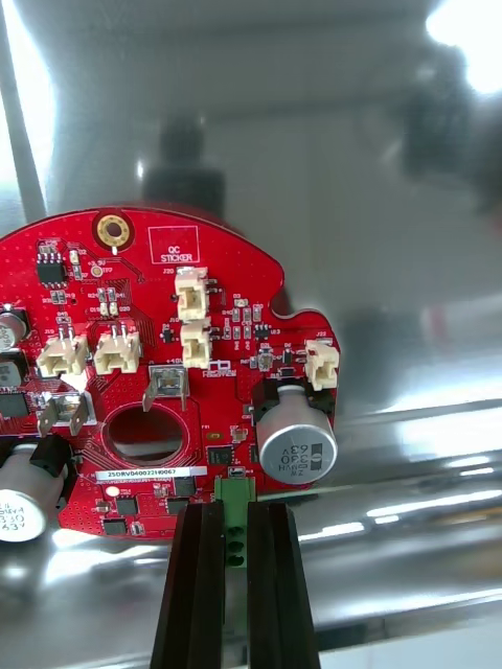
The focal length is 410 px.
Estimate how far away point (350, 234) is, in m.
0.108
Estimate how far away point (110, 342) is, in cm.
9.4
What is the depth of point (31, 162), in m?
0.094
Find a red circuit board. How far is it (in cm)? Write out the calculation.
Location: (243, 286)
Edge pixels: (28, 373), (303, 373)
Apparent span = 303 - 28 = 275 px
Actual span ≈ 6.7 cm
Distance from the camera = focal length · actual span / apparent span = 410 · 6.7 / 275 = 10.0 cm
